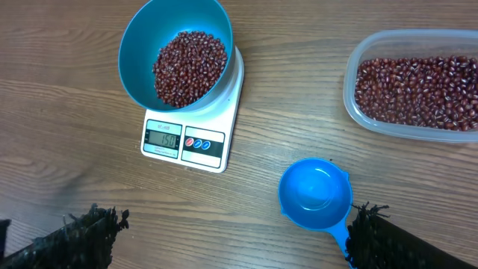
Prompt: Is the tool tip left of the small blue scoop?
Response: yep

Prompt: How should the TCP move, along its own three axes, to reach the blue bowl at [165, 18]?
Response: 108 millimetres to the left, 78 millimetres up, 323 millimetres forward

Prompt: How far do the fingertips need to slide left or right to match up with the scale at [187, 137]?
Response: 81 millimetres to the left

Prompt: How deep is the small blue scoop relative to the fingertips, in the gripper's pointing direction?
Response: 182 millimetres

